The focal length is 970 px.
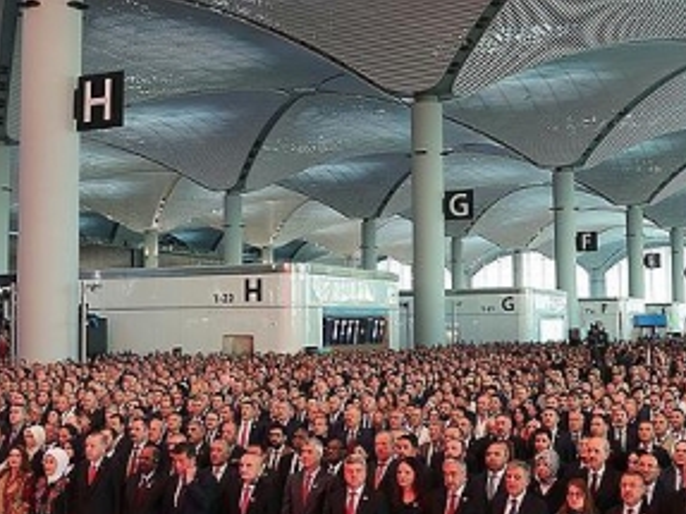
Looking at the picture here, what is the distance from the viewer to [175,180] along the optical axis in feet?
177

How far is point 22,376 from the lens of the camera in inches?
597

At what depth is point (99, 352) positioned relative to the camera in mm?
26206

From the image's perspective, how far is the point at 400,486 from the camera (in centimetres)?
698

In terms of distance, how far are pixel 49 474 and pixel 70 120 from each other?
11445mm

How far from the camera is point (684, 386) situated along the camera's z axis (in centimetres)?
1347

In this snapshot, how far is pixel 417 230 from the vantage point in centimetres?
3125

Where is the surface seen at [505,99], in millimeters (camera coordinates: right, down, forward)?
(6304, -6090, 38314)

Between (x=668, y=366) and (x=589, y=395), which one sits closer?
(x=589, y=395)

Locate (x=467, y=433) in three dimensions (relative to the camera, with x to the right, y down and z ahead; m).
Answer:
(1.15, 1.64, 8.95)

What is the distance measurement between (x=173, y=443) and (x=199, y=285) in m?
18.3

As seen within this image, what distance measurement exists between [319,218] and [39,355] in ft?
169

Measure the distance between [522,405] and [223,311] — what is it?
573 inches

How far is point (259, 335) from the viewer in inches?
981

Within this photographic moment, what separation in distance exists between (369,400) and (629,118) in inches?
1218

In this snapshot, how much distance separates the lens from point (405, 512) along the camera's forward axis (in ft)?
22.5

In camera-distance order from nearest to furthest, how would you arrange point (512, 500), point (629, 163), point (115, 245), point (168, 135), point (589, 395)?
point (512, 500) → point (589, 395) → point (168, 135) → point (629, 163) → point (115, 245)

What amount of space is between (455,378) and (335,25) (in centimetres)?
1546

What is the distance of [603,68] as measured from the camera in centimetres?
3460

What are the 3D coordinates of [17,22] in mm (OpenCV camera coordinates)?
(-9519, -6824, 28913)

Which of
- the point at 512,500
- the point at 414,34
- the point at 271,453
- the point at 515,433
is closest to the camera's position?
the point at 512,500

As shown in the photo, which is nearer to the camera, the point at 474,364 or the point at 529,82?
the point at 474,364

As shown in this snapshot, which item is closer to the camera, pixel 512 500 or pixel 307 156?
pixel 512 500
